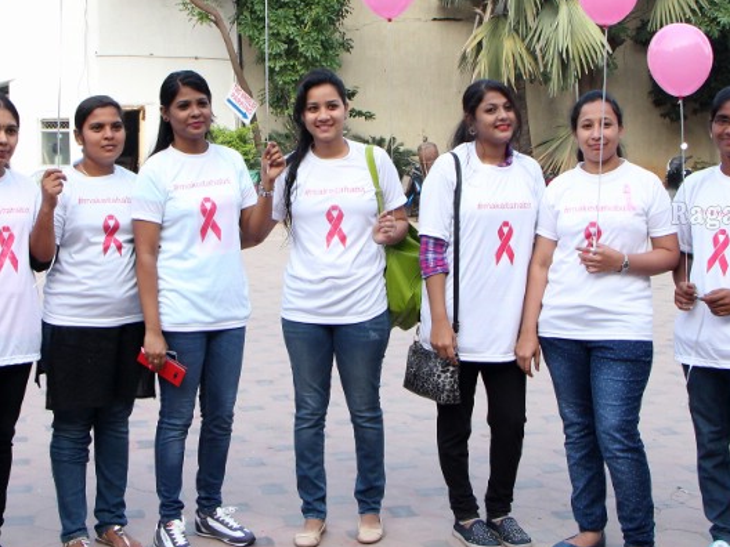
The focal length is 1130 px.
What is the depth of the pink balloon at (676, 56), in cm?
514.1
